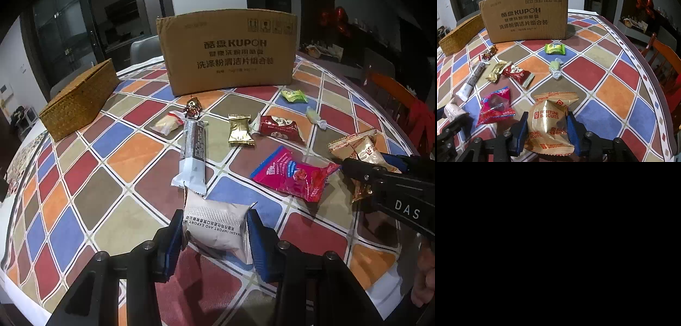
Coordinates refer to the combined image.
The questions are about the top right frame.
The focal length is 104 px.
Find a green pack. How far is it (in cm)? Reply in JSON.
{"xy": [555, 48], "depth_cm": 21.6}
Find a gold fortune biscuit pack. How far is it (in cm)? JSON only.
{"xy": [549, 127], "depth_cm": 8.3}
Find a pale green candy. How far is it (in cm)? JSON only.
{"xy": [554, 69], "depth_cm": 18.0}
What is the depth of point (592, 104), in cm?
14.6
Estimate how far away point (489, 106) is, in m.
0.12
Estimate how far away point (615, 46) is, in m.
0.25
